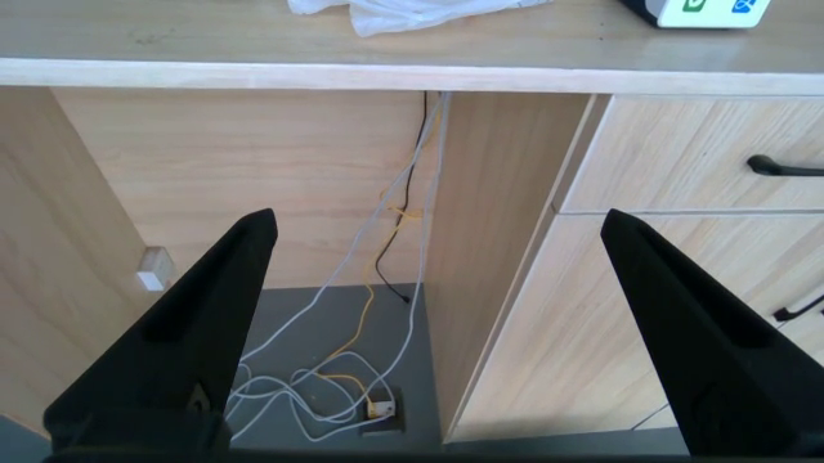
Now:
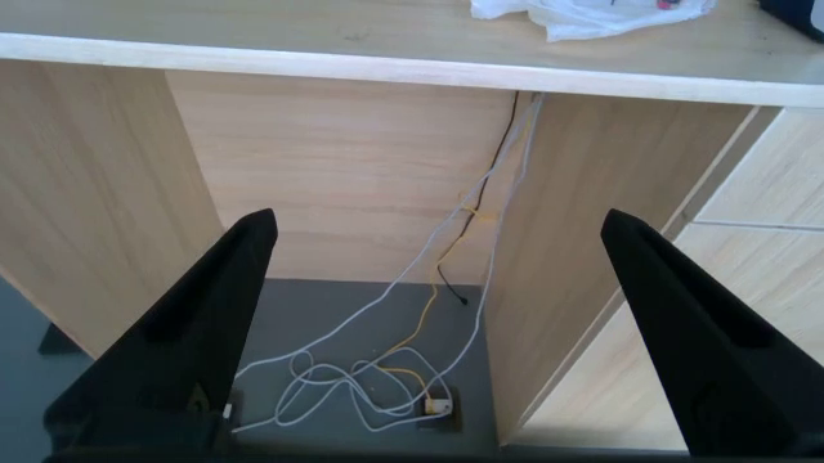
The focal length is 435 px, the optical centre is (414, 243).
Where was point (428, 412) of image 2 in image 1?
[370, 416]
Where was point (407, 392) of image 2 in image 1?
[349, 398]
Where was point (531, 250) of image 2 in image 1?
[453, 245]
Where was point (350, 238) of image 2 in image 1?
[281, 244]
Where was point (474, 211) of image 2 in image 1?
[400, 210]
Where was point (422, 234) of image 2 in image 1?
[355, 235]
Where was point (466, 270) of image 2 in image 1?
[405, 268]
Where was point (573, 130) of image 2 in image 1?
[475, 123]
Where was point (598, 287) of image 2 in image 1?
[498, 282]
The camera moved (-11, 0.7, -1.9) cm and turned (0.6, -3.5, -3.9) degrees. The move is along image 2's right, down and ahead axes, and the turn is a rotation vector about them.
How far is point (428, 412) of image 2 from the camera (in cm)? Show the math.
Match in image 1: (370, 416)
Lens distortion: small
Corrected for the turn = (370, 416) rotated by (-0.6, 3.5, 3.9) degrees = (385, 418)
Disparity in x = 385 - 428 = -43 px
Pixels from centre = 385 - 414 = -29 px
Depth = (focal length * move right - pixels from centre * move ahead) / disparity = (435 * (-11) - (-29) * (-1.9)) / (-43) = (-4785 - 55.1) / (-43) = -4840.1 / (-43) = 112.6 cm
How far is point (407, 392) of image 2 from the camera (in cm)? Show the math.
Match in image 1: (349, 398)
Lens distortion: small
Corrected for the turn = (349, 398) rotated by (-0.6, 3.5, 3.9) degrees = (365, 398)
Disparity in x = 365 - 407 = -42 px
Pixels from centre = 365 - 414 = -49 px
Depth = (focal length * move right - pixels from centre * move ahead) / disparity = (435 * (-11) - (-49) * (-1.9)) / (-42) = (-4785 - 93.1) / (-42) = -4878.1 / (-42) = 116.1 cm
